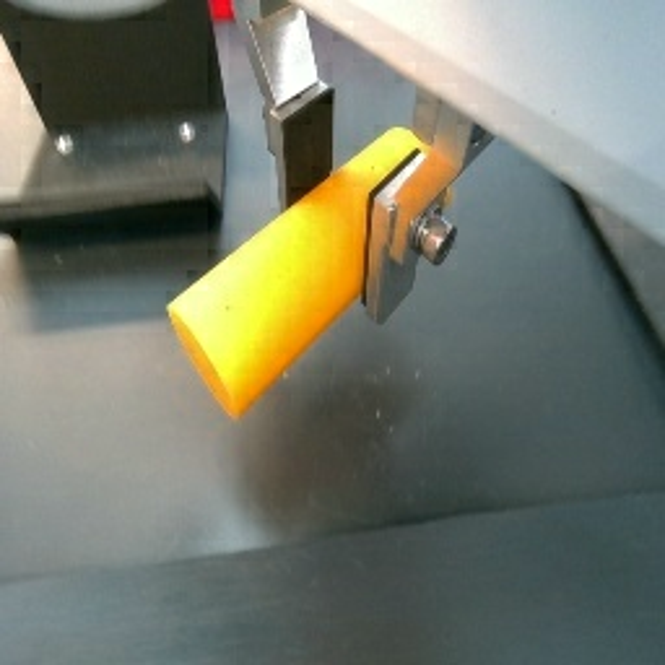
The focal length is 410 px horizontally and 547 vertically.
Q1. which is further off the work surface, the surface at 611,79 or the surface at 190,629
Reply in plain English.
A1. The one that's higher is the surface at 611,79.

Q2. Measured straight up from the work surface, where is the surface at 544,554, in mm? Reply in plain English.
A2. The surface at 544,554 is 24 millimeters above the work surface.

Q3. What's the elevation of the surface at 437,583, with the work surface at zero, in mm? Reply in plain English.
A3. Measured up from the work surface, the surface at 437,583 is at 28 millimeters.

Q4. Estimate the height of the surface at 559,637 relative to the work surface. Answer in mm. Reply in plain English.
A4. Measured up from the work surface, the surface at 559,637 is at 42 millimeters.

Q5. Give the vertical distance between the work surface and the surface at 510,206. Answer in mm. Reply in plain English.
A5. Relative to the work surface, the height of the surface at 510,206 is 0 millimeters.

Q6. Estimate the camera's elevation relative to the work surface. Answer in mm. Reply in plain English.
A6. The lens's height over the work surface is 158 millimeters.

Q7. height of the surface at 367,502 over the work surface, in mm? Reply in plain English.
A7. The surface at 367,502 is 0 millimeters above the work surface.

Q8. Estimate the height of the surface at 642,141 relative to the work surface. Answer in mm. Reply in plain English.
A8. Measured up from the work surface, the surface at 642,141 is at 125 millimeters.

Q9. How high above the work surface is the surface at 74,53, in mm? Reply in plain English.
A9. The surface at 74,53 is 42 millimeters above the work surface.

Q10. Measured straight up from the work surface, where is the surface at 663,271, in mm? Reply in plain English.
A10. Relative to the work surface, the height of the surface at 663,271 is 17 millimeters.

